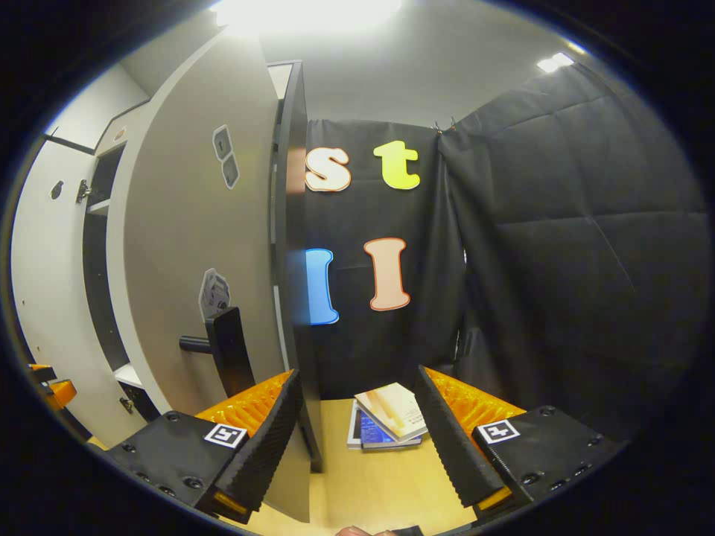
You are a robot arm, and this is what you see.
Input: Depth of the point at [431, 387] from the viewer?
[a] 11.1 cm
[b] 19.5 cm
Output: [a]
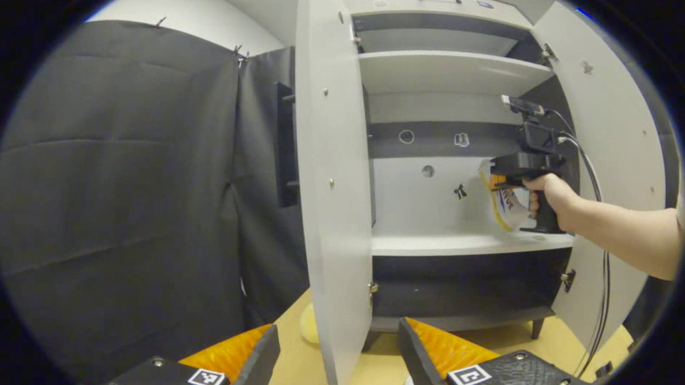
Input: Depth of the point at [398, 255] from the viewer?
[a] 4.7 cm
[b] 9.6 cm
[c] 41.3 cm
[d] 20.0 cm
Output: [c]
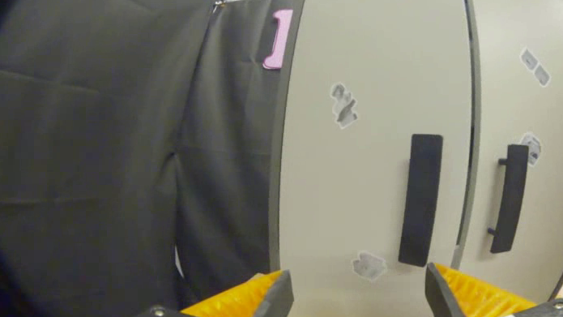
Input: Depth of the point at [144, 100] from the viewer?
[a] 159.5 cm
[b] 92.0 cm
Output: [b]
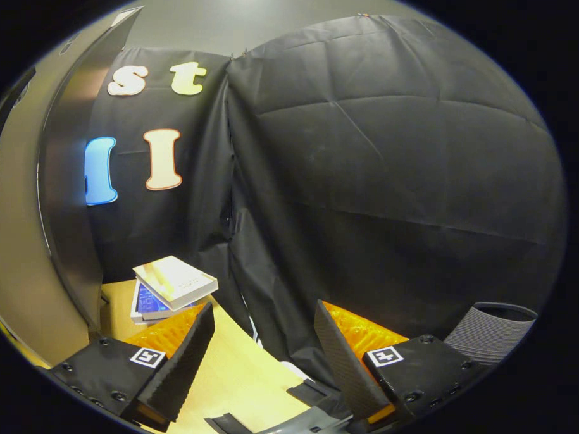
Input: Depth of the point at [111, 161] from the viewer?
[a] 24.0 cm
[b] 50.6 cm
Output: [b]
